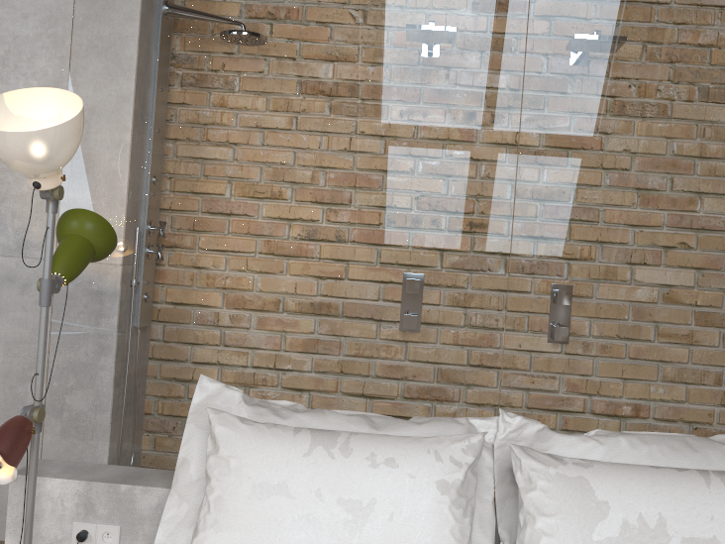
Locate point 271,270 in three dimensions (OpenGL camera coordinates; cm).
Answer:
(-28, 1, -271)

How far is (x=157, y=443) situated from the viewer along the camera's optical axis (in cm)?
274

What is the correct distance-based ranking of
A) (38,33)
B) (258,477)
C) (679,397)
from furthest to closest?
1. (38,33)
2. (679,397)
3. (258,477)

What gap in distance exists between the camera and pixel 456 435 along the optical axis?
2236mm

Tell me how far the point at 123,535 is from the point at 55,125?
1.17m

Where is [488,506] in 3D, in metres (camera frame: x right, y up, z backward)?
(0.34, -0.62, -2.34)

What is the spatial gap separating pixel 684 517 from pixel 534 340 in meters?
0.73

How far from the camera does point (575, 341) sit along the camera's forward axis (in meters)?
2.65

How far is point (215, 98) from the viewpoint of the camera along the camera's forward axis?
8.91 feet

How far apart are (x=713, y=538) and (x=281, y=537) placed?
101 cm

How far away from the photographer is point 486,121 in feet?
8.74

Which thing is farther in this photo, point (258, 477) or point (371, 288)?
point (371, 288)

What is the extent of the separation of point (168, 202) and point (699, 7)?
1.72 metres

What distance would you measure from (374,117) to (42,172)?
990 millimetres

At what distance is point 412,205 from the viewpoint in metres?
2.68

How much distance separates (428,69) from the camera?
8.77 feet

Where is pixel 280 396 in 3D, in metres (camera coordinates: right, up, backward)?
(-0.25, -0.38, -2.71)

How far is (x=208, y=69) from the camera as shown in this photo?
2.72 meters

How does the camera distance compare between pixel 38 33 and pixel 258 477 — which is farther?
pixel 38 33

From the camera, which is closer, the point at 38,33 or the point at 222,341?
the point at 222,341

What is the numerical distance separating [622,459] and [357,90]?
1314 mm

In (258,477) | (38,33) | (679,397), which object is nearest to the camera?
(258,477)

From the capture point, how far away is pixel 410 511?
2.09 m
